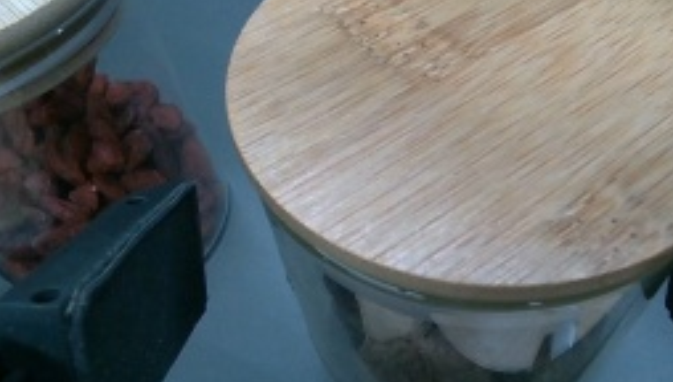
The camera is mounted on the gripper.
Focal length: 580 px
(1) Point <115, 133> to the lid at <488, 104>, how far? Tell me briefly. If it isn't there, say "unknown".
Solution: The real-world distance between point <115, 133> and the lid at <488, 104> is approximately 0.085 meters.
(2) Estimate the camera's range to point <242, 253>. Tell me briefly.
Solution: Point <242, 253> sits 0.165 meters from the camera.
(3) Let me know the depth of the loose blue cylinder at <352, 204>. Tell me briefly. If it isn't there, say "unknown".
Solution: unknown
